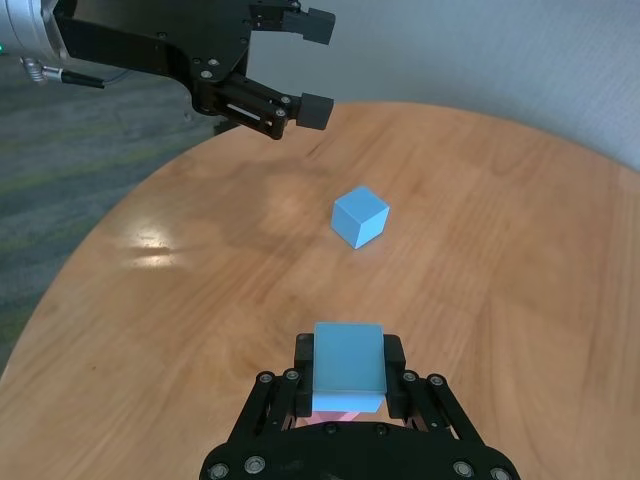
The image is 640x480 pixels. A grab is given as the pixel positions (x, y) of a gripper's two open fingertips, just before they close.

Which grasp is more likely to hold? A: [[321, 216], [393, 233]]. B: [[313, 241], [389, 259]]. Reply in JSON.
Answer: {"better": "A", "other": "slips"}

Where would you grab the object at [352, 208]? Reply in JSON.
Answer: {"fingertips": [[346, 190], [368, 267]]}

